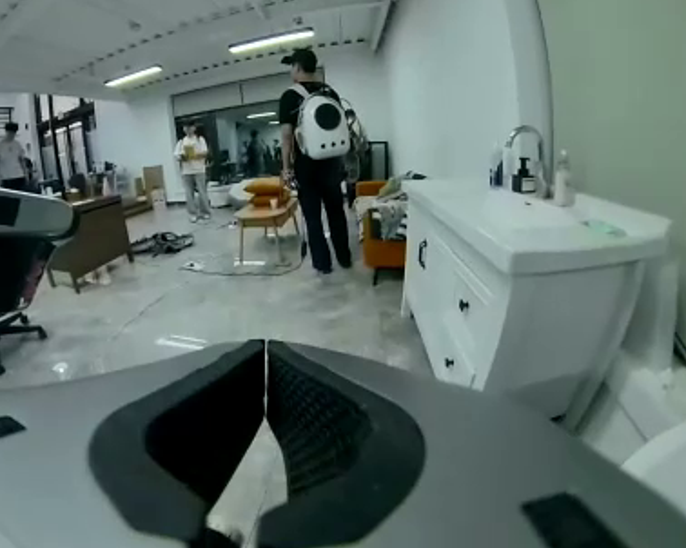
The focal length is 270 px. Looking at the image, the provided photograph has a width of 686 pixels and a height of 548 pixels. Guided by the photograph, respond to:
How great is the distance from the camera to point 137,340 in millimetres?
1363

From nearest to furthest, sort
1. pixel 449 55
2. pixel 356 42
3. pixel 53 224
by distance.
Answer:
pixel 53 224, pixel 449 55, pixel 356 42

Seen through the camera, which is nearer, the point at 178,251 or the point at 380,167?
the point at 178,251

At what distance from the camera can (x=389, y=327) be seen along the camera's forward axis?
1.641 m

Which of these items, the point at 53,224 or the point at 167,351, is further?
the point at 167,351

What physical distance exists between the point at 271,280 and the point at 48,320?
5.804 feet

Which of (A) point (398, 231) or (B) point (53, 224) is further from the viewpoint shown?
(A) point (398, 231)

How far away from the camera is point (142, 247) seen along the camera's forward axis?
2594mm

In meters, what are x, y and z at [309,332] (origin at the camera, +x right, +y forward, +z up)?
(-0.184, 1.595, -0.341)

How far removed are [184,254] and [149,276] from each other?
20.94 inches

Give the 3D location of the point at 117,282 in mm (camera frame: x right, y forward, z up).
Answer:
(-1987, 1959, -176)

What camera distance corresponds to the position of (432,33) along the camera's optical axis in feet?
5.663

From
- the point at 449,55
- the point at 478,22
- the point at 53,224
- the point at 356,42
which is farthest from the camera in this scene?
the point at 356,42

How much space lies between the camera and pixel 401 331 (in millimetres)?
1610

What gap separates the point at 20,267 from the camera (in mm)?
111

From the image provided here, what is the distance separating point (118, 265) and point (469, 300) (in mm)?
3024

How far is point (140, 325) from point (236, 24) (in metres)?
3.670

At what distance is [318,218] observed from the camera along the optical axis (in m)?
2.081

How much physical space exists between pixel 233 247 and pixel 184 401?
292.9cm

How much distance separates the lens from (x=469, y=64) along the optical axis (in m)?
1.365

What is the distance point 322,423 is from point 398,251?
6.250ft

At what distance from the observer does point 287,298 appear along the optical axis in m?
1.921

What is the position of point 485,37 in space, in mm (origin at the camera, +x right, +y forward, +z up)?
(851, 1101, 1174)
